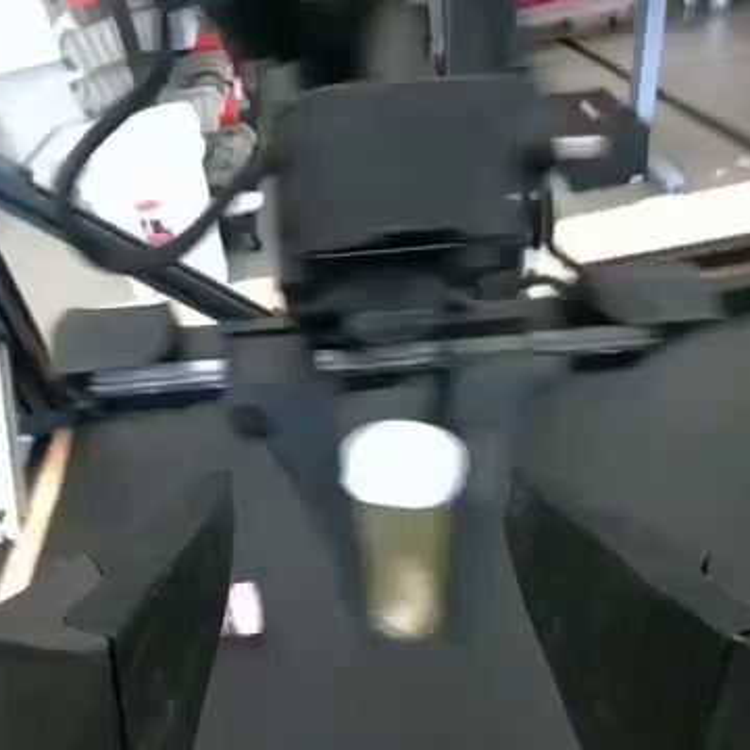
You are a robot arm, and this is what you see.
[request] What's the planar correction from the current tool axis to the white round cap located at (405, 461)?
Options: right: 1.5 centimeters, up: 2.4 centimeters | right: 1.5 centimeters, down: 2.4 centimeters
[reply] right: 1.5 centimeters, down: 2.4 centimeters
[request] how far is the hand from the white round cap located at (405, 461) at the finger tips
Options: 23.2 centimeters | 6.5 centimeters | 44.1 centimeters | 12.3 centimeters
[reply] 6.5 centimeters
